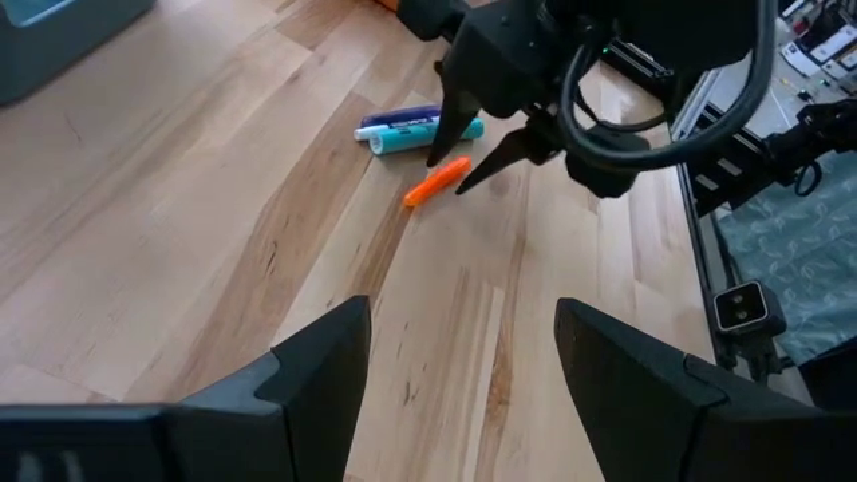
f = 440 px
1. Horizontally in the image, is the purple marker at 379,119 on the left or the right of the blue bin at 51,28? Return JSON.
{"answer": "right"}
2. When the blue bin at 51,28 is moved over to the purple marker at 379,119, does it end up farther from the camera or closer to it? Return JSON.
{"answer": "farther"}
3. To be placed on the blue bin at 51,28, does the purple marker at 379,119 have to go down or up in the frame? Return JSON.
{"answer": "up"}
